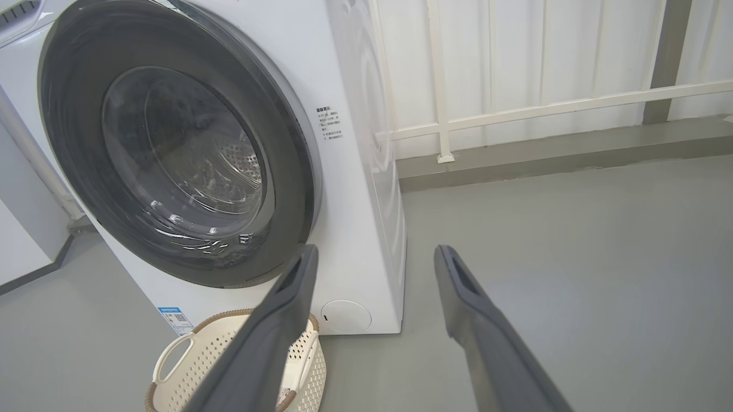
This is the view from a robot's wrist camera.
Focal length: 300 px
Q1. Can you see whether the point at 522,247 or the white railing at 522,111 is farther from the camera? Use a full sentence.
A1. Seen from the camera, of the point at 522,247 and the white railing at 522,111 the further one is the white railing at 522,111.

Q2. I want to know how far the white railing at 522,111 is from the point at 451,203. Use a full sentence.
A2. Taking depth into account, the white railing at 522,111 and the point at 451,203 are 41.6 centimeters apart.

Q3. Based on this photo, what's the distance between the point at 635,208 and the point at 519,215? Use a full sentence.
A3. Measured point to point, the point at 635,208 and the point at 519,215 are 30.4 centimeters apart.

